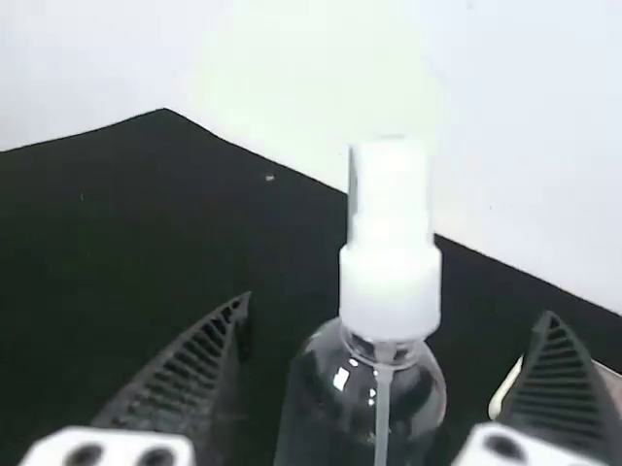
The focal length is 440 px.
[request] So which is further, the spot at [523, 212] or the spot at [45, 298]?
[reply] The spot at [523, 212]
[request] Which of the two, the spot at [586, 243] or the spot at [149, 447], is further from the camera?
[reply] The spot at [586, 243]
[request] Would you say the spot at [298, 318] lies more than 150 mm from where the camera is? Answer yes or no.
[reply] Yes
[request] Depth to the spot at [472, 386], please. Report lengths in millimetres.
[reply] Approx. 220 mm
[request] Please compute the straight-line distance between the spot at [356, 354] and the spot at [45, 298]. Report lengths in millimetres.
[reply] Approx. 206 mm
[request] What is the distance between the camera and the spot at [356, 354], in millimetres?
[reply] Approx. 99 mm
